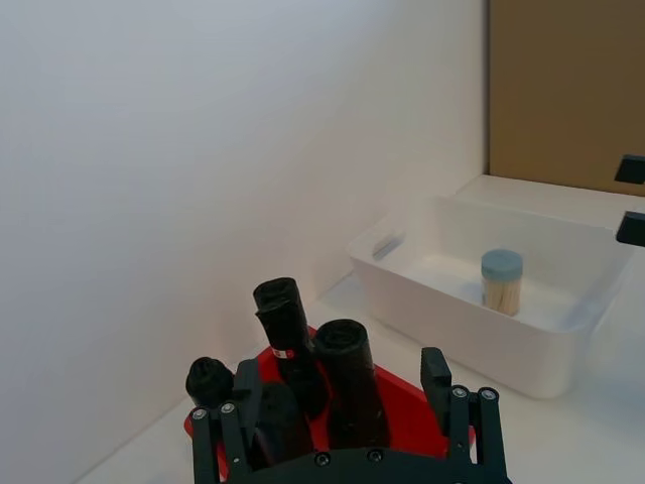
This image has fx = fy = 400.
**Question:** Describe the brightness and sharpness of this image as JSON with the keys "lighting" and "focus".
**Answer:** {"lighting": "soft and fairly bright, with dark areas on the black objects", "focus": "slightly soft"}

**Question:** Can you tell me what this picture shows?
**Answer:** It shows a pale surface by a white wall, with several black cylinders on something red beside a gripper and a white plastic bin holding a small container of thin sticks.

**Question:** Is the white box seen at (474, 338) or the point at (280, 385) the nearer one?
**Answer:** point at (280, 385)

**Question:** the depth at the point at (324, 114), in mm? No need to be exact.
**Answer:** 579

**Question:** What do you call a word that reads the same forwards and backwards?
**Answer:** A palindrome

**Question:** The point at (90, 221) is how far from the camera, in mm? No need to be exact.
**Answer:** 409

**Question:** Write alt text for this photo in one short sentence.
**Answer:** A black gripper over a red object holding dark cylinders, near a white bin with a small blue-lidded container.

